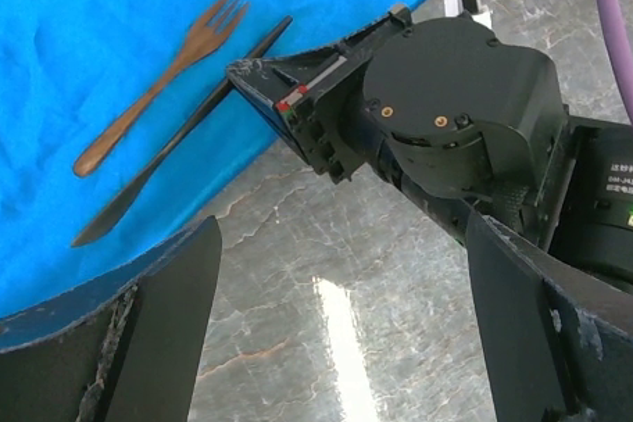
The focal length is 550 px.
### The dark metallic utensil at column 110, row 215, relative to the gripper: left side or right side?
Left.

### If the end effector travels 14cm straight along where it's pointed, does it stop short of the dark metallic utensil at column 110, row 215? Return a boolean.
False

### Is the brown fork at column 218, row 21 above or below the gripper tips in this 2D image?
In the 2D image, the brown fork at column 218, row 21 is above the gripper tips.

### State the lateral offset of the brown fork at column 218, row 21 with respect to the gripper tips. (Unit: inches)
I'd say 3.5in to the left.

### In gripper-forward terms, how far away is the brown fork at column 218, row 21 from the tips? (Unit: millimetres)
243mm in the pointing direction.

